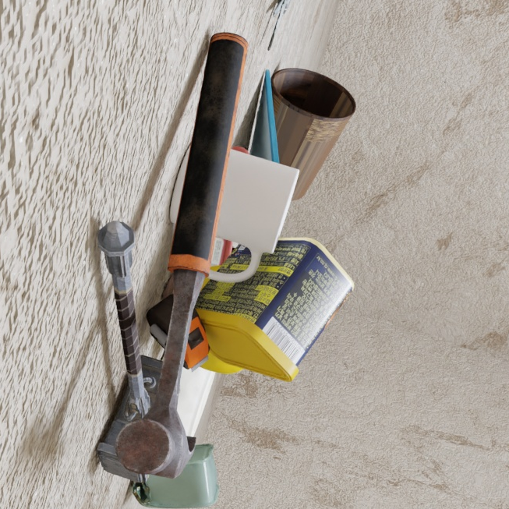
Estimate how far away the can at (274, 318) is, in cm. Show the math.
Edges: (200, 292), (351, 291)
Physical size parallel to the image plane ~ 13.7 cm
Size in the image = sqrt((351 - 200)**2 + (292 - 291)**2) = 151 px
Focal length ~ 720 px
Distance = focal length * physical size / size in the image = 720 * 13.7 / 151 = 65.3 cm
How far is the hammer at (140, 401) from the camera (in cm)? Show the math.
Edges: (119, 221), (150, 474)
Physical size parallel to the image plane ~ 18.4 cm
Size in the image = sqrt((150 - 119)**2 + (474 - 221)**2) = 255 px
Distance = focal length * physical size / size in the image = 720 * 18.4 / 255 = 52.0 cm
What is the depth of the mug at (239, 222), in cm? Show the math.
Edges: (248, 154), (210, 278)
Physical size parallel to the image plane ~ 11.0 cm
Size in the image = sqrt((248 - 210)**2 + (278 - 154)**2) = 130 px
Distance = focal length * physical size / size in the image = 720 * 11.0 / 130 = 60.9 cm
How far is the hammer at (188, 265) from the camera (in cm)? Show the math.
Edges: (213, 37), (151, 475)
Physical size parallel to the image plane ~ 30.8 cm
Size in the image = sqrt((213 - 151)**2 + (475 - 37)**2) = 442 px
Distance = focal length * physical size / size in the image = 720 * 30.8 / 442 = 50.2 cm
